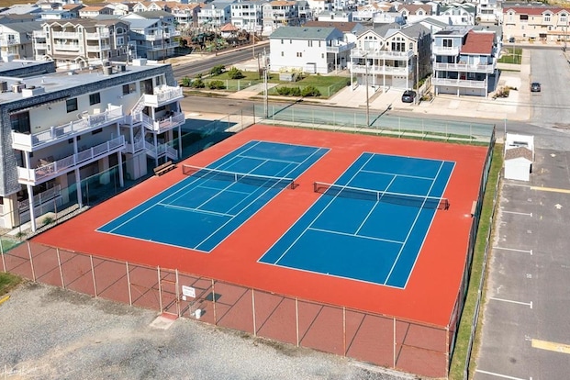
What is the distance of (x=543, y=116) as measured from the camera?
60.6 m

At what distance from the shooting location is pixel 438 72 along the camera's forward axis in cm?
7014

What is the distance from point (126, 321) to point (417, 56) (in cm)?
5683

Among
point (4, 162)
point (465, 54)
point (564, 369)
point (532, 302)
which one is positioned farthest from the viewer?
point (465, 54)

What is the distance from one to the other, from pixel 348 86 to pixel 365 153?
29.6 meters

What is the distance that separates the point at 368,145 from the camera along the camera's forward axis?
5115 centimetres

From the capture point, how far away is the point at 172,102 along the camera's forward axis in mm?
46732

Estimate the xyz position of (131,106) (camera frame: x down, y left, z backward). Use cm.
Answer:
(-611, 1115, -4446)

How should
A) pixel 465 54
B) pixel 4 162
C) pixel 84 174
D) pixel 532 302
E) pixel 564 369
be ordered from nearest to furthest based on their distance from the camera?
pixel 564 369 → pixel 532 302 → pixel 4 162 → pixel 84 174 → pixel 465 54

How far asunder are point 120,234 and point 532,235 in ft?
74.8

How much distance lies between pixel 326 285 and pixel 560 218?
16.3 m

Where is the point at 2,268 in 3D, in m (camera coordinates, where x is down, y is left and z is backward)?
(3.88, 13.97, -30.25)

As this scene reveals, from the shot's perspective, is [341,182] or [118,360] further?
[341,182]

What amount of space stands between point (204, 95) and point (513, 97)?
35.9m

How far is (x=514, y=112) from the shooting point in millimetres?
62170

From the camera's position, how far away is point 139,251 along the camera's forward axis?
31.9m

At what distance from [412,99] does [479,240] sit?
36.5 meters

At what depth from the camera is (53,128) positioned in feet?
118

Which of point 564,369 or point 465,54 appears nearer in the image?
point 564,369

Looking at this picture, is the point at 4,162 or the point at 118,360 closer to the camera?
the point at 118,360

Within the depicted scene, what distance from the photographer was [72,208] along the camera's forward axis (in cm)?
3815

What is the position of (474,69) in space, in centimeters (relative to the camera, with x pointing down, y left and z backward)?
(-1350, -2115, -6819)

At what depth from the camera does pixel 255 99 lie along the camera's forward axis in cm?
7104
